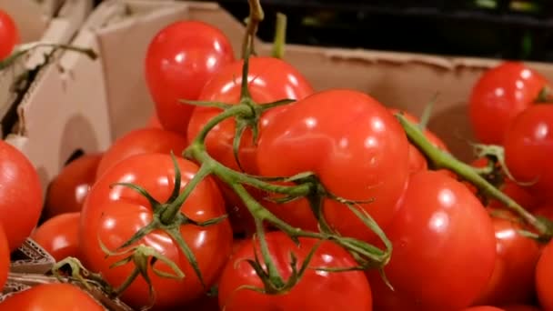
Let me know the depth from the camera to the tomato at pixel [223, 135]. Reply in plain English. I'd estimate 43.7 cm.
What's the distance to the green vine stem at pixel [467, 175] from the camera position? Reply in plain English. That's 47.8 cm.
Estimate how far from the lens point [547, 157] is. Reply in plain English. 50.6 cm or so.
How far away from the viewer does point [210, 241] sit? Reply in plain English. I'd estimate 41.7 cm.
